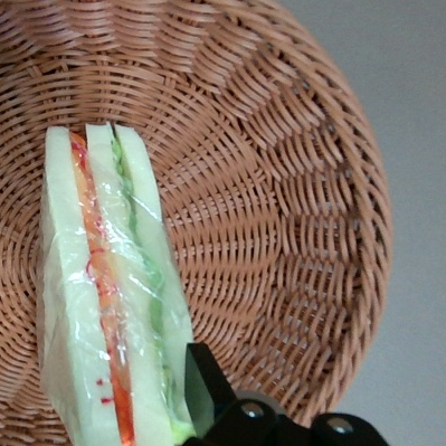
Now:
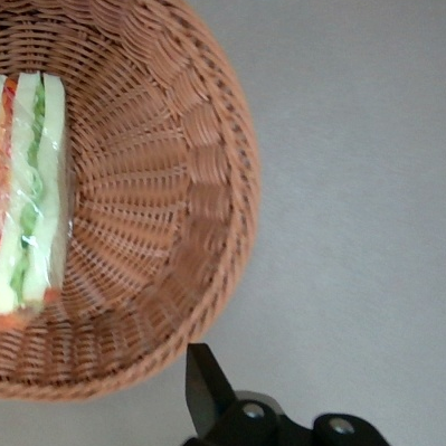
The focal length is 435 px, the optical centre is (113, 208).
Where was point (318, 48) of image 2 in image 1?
[418, 112]
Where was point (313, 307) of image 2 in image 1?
[394, 385]
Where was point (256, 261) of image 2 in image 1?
hidden
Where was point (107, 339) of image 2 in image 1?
hidden
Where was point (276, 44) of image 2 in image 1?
[377, 105]
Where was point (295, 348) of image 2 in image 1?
hidden
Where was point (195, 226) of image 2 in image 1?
[289, 304]
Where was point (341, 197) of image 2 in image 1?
[430, 267]
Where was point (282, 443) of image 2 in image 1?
on the gripper
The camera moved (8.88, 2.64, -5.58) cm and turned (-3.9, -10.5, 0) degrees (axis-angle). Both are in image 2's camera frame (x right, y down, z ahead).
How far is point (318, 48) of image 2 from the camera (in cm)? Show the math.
Same point in image 1: (418, 112)
Lens distortion: small
Without the rotation = (418, 112) rotated by (3.9, 10.5, 0) degrees = (564, 61)
Shift in x = 564 − 318 = 246 px
Pixels from centre = 564 − 113 = 451 px
Depth = (focal length × move right − pixels from centre × move ahead) ÷ shift = (435 × 8.88 − 451 × (-5.58)) ÷ 246 = (3862.8 − (-2516.58)) ÷ 246 = 6379.38 ÷ 246 = 25.9 cm
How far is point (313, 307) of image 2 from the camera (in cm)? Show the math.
Same point in image 1: (394, 385)
Lens distortion: small
Without the rotation = (394, 385) rotated by (3.9, 10.5, 0) degrees = (513, 375)
Shift in x = 513 − 313 = 200 px
Pixels from centre = 513 − 113 = 400 px
Depth = (focal length × move right − pixels from centre × move ahead) ÷ shift = (435 × 8.88 − 400 × (-5.58)) ÷ 200 = (3862.8 − (-2232)) ÷ 200 = 6094.8 ÷ 200 = 30.5 cm
